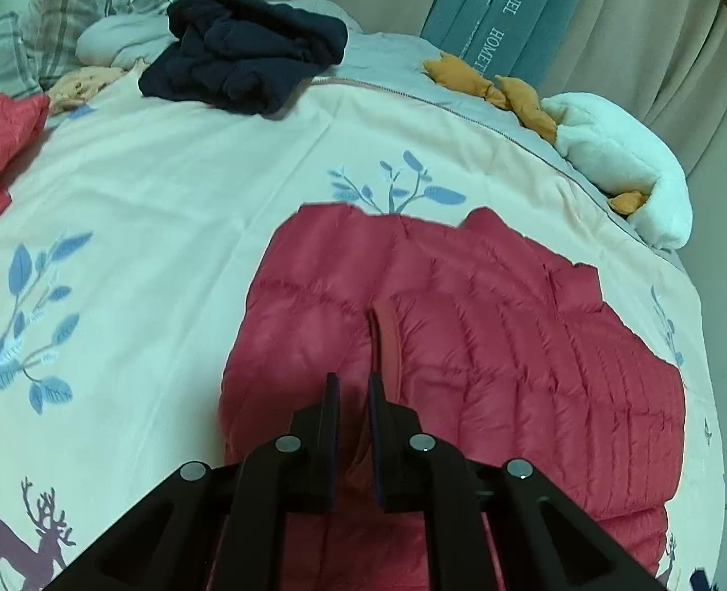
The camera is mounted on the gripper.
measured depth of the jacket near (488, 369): 158 millimeters
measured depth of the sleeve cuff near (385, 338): 154 millimeters
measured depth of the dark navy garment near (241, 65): 308 millimeters
